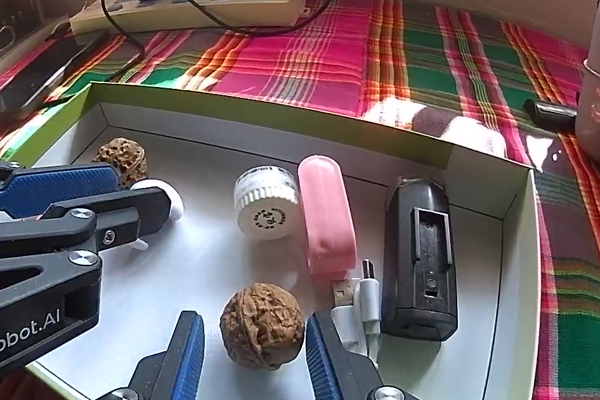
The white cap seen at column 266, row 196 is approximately 2.5 centimeters in width.
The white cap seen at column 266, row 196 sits 14.8 centimeters from the camera.
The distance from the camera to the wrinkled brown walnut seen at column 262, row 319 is 11.9 centimeters.
